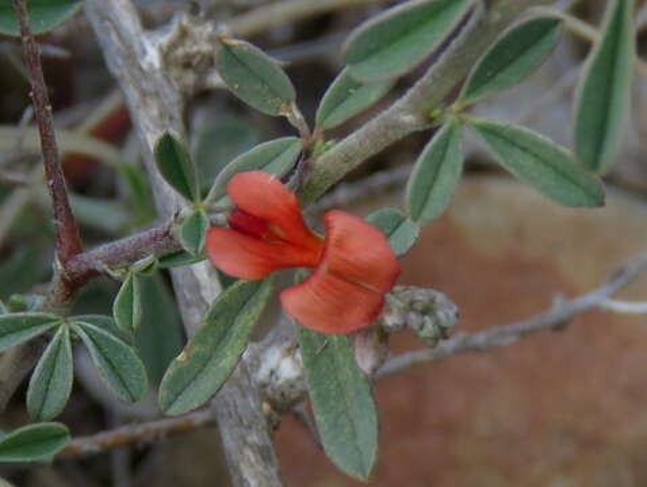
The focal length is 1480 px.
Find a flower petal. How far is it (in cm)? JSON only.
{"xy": [251, 254], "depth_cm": 10.8}
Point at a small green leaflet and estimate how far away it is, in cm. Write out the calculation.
Position in the image: (340, 402)
Edge pixels: (318, 333), (364, 479)
Size in the image = sqrt((364 - 318)^2 + (479 - 333)^2) = 153 px
Actual size ≈ 1.2 cm
Depth = focal length * actual size / size in the image = 1480 * 1.2 / 153 = 11.6 cm
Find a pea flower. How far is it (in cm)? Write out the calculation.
Position in the image: (297, 246)
Edge pixels: (232, 213), (383, 300)
Size in the image = sqrt((383 - 232)^2 + (300 - 213)^2) = 174 px
Actual size ≈ 1.3 cm
Depth = focal length * actual size / size in the image = 1480 * 1.3 / 174 = 11.1 cm
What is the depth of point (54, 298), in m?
0.126
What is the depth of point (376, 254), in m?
0.106
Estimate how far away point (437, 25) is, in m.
0.104
